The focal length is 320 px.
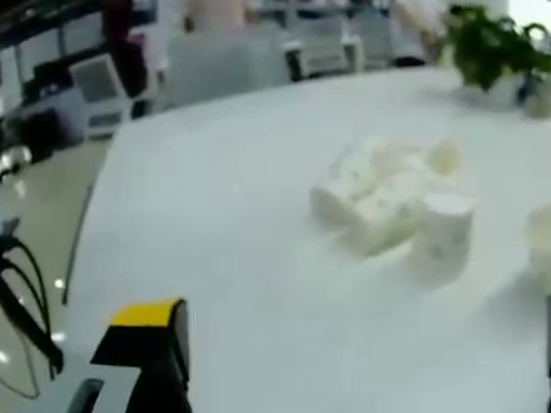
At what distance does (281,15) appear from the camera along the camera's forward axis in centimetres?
464.0

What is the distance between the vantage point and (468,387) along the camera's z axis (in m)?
0.189

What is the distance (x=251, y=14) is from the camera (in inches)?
90.21

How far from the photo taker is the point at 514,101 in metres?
0.716

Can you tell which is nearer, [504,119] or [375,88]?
[504,119]

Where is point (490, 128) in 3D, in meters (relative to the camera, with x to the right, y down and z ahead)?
(0.500, -0.178, 0.602)

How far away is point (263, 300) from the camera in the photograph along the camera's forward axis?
1.038 ft

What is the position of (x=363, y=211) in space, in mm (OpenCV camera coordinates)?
(94, 6, 331)

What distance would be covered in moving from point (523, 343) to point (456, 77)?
125.3 cm

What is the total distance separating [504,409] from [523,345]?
0.227 feet

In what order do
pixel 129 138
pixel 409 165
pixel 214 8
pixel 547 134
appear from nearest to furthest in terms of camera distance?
pixel 409 165 < pixel 547 134 < pixel 129 138 < pixel 214 8

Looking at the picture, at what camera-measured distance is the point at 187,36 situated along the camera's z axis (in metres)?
1.036

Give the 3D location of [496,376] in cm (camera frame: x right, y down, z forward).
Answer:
(16.6, 15.0, 18.6)

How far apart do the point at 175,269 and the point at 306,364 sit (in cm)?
19.9

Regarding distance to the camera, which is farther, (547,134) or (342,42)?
(342,42)

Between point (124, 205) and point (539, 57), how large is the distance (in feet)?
3.413

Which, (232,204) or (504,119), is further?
(504,119)

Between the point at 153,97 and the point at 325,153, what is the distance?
5.474 ft

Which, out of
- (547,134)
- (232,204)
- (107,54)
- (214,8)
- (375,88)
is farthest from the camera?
(214,8)

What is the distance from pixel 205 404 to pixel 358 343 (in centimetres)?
14.5

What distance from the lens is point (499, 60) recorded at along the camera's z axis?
2.028 feet

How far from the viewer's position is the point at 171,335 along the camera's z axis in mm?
93

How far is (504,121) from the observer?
63.8 centimetres
